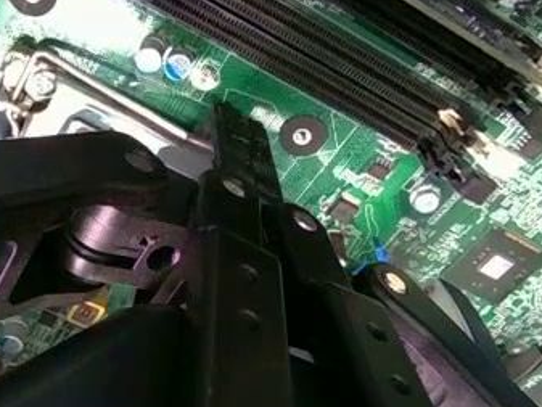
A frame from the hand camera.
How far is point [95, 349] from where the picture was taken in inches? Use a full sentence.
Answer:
The camera depth at point [95, 349] is 2.9 inches.
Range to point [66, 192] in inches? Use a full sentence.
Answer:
From where the picture was taken, point [66, 192] is about 3.7 inches away.
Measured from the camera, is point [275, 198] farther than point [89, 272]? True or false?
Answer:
true
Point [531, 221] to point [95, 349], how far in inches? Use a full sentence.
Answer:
The distance separating point [531, 221] and point [95, 349] is roughly 5.7 inches.
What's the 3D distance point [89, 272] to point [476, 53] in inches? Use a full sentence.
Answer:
In the real scene, point [89, 272] and point [476, 53] are separated by 3.9 inches, point to point.
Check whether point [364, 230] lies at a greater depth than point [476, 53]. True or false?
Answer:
true
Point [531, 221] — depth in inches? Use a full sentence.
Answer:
The estimated depth of point [531, 221] from the camera is 7.3 inches.
